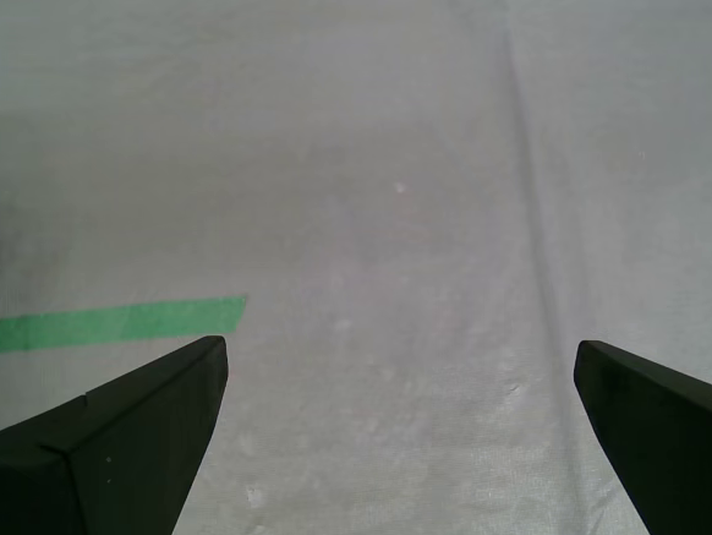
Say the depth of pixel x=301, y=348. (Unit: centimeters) 25 cm
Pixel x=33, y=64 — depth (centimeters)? 28 cm
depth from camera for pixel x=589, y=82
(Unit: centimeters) 28 cm
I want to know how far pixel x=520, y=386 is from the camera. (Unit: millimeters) 245 mm
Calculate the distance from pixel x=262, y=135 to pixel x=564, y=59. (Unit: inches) 7 in
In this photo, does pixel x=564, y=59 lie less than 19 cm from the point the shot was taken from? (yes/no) no
